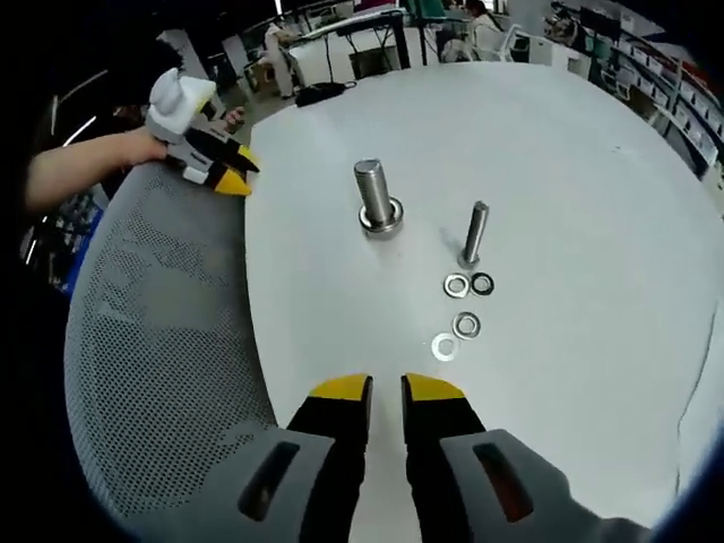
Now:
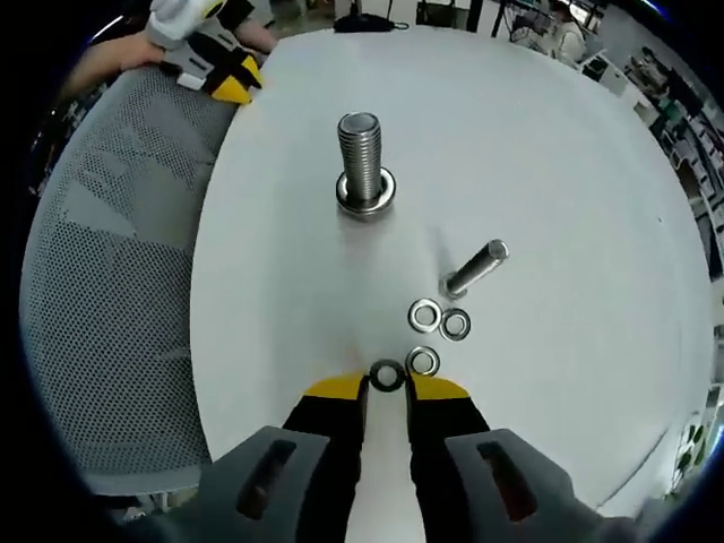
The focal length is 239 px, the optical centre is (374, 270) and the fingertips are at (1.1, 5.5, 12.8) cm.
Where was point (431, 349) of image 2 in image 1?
[469, 313]
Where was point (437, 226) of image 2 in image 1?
[444, 226]
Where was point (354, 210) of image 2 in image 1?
[377, 231]
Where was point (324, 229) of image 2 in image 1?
[358, 253]
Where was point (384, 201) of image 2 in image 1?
[396, 218]
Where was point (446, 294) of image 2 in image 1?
[466, 266]
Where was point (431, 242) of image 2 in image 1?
[441, 237]
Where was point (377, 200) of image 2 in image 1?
[392, 219]
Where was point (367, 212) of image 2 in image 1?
[386, 229]
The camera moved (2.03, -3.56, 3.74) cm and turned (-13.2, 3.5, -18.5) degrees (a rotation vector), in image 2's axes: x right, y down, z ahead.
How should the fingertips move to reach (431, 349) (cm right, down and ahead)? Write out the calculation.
Match in image 1: (469, 313)
Lens distortion: small
Without the rotation = (469, 313) rotated by (13.2, -3.5, 18.5) degrees = (441, 282)
Parallax in y = 282 - 349 = -67 px
Pixels from centre = 282 - 270 = 12 px
Depth = (focal length * move down - pixels from centre * move ahead) / parallax = (239 * (-3.56) - 12 * 3.74) / (-67) = (-850.84 - 44.88) / (-67) = -895.72 / (-67) = 13.4 cm
Right of the camera ≈ 3.4 cm
Down from the camera ≈ 4.7 cm
Offset = (right, down, depth) - fingertips = (3.4, 4.7, 13.4) - (1.1, 5.5, 12.8) = (2.3, -0.8, 0.6) cm
Between the fingers? maybe
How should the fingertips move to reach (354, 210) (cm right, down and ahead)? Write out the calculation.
Match in image 1: (377, 231)
Lens distortion: small
Without the rotation = (377, 231) rotated by (13.2, -3.5, 18.5) degrees = (385, 173)
Parallax in y = 173 - 210 = -37 px
Pixels from centre = 173 - 270 = -97 px
Depth = (focal length * move down - pixels from centre * move ahead) / parallax = (239 * (-3.56) - (-97) * 3.74) / (-37) = (-850.84 - (-362.78)) / (-37) = -488.06 / (-37) = 13.2 cm
Right of the camera = (x - centre x) * depth / focal length = (354 - 374) * 13.2 / 239 = -1.1 cm
Down from the camera = (y - centre y) * depth / focal length = (210 - 270) * 13.2 / 239 = -3.3 cm
Offset = (right, down, depth) - fingertips = (-1.1, -3.3, 13.2) - (1.1, 5.5, 12.8) = (-2.2, -8.8, 0.4) cm
Between the fingers? no
